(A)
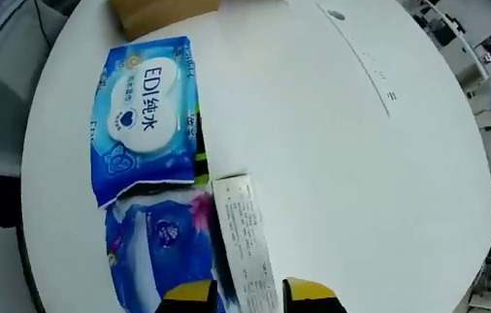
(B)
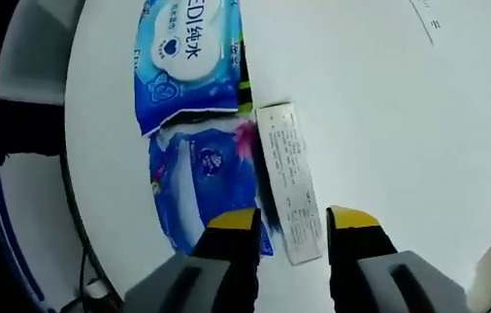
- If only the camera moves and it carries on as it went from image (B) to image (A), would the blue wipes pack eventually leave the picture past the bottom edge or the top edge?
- The bottom edge.
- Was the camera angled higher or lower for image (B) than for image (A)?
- Lower.
